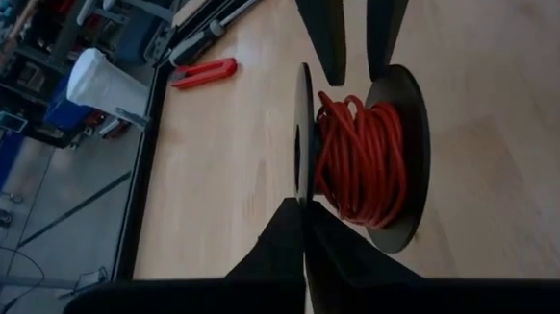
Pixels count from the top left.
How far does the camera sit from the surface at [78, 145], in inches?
144 in
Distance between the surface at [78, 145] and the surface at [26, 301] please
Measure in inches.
71 in
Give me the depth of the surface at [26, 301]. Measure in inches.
96 in
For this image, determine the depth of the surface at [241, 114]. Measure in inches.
13 in
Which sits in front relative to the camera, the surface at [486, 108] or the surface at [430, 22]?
The surface at [486, 108]
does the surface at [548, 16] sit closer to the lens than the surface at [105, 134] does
Yes
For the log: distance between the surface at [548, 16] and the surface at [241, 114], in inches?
10 in
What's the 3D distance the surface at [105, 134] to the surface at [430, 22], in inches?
125 in
